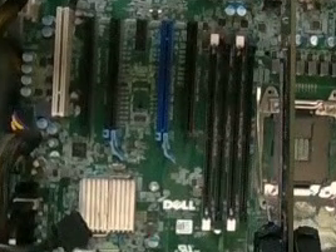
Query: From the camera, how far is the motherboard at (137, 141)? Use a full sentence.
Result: From the lens, the motherboard at (137, 141) is about 416 mm away.
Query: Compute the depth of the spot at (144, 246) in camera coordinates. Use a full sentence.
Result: The camera sees the spot at (144, 246) at a depth of 419 mm.
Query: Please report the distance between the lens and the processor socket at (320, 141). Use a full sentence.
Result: The camera's distance to the processor socket at (320, 141) comes out to 405 mm.
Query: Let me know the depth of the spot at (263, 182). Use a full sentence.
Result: Seen from the camera, the spot at (263, 182) lies at a depth of 409 mm.
